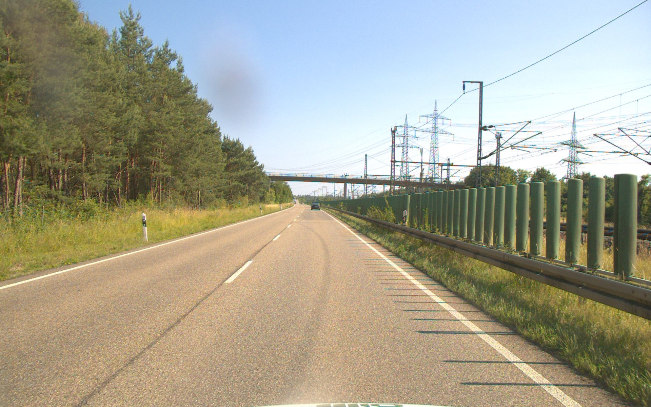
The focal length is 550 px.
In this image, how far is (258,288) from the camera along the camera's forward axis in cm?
985

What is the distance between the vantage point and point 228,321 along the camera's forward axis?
281 inches

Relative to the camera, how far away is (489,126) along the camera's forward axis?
4277cm

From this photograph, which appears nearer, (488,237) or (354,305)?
(354,305)

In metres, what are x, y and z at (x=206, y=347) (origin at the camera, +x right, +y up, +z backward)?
(-1.33, -1.50, -5.84)

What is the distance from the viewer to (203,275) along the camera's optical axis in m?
11.6

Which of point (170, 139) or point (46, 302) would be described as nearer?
point (46, 302)

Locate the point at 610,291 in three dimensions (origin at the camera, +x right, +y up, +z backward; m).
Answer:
(3.35, -1.05, -6.58)

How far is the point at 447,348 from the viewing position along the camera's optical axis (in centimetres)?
587

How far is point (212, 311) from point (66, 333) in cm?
190

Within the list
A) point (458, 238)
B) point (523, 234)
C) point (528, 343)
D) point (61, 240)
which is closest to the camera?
point (528, 343)

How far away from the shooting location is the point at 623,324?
6402 mm

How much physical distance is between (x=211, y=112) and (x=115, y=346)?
45002mm

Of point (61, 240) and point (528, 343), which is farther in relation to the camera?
point (61, 240)

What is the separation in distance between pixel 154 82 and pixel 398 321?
3987cm

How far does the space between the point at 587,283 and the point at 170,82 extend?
135 ft

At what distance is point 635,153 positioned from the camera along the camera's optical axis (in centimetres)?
4306

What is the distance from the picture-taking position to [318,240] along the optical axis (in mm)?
22606

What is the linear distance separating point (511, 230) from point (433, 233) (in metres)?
5.37

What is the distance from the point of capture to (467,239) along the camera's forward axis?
1362 cm

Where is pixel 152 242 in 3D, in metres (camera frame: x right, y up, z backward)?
(-6.70, -1.51, -20.54)

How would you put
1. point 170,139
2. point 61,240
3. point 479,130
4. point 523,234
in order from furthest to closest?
point 479,130
point 170,139
point 61,240
point 523,234

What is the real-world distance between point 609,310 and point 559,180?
2530 millimetres
